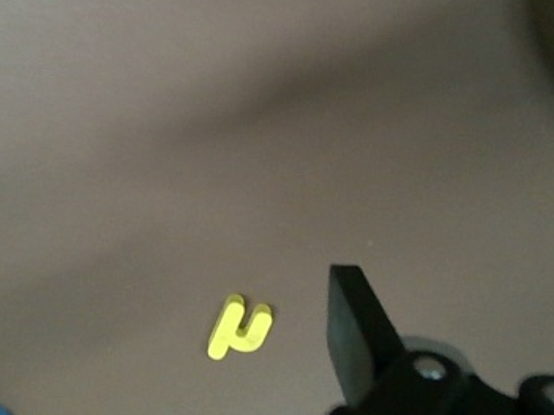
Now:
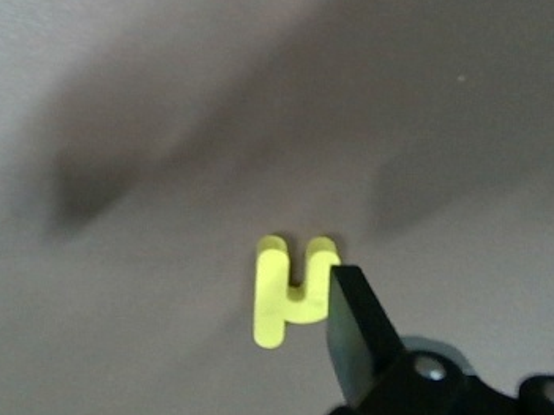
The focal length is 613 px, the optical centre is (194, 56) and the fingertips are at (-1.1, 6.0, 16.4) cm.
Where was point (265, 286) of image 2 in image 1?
[224, 321]
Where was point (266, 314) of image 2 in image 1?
[219, 338]
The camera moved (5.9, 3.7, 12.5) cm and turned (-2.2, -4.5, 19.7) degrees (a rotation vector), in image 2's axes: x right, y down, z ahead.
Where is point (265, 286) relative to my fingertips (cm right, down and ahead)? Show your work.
Same point in image 1: (224, 321)
Lens distortion: small
With the camera's turn undone = (224, 321) rotated by (2.2, 4.5, -19.7) degrees = (354, 263)
Parallax in x = 354 − 265 = 89 px
Pixels from centre = 354 − 194 = 160 px
Depth = (focal length × move right − pixels from centre × move ahead) ÷ parallax = (613 × 5.9 − 160 × 12.5) ÷ 89 = (3616.7 − 2000) ÷ 89 = 1616.7 ÷ 89 = 18.2 cm
Right of the camera = (x − centre x) × depth ÷ focal length = (265 − 194) × 18.2 ÷ 613 = 2.1 cm
Down from the camera = (y − centre y) × depth ÷ focal length = (286 − 56) × 18.2 ÷ 613 = 6.8 cm
From the fingertips = (right, down, depth) − fingertips = (2.1, 6.8, 18.2) − (-1.1, 6.0, 16.4) = (3.2, 0.8, 1.8) cm
Between the fingers? no
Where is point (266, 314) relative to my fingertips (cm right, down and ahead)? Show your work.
Same point in image 1: (219, 338)
Lens distortion: small
With the camera's turn undone = (219, 338) rotated by (2.2, 4.5, -19.7) degrees = (355, 281)
Parallax in x = 355 − 266 = 89 px
Pixels from centre = 355 − 194 = 161 px
Depth = (focal length × move right − pixels from centre × move ahead) ÷ parallax = (613 × 5.9 − 161 × 12.5) ÷ 89 = (3616.7 − 2012.5) ÷ 89 = 1604.2 ÷ 89 = 18.0 cm
Right of the camera = (x − centre x) × depth ÷ focal length = (266 − 194) × 18.0 ÷ 613 = 2.1 cm
Down from the camera = (y − centre y) × depth ÷ focal length = (314 − 56) × 18.0 ÷ 613 = 7.6 cm
From the fingertips = (right, down, depth) − fingertips = (2.1, 7.6, 18.0) − (-1.1, 6.0, 16.4) = (3.2, 1.6, 1.6) cm
Between the fingers? no
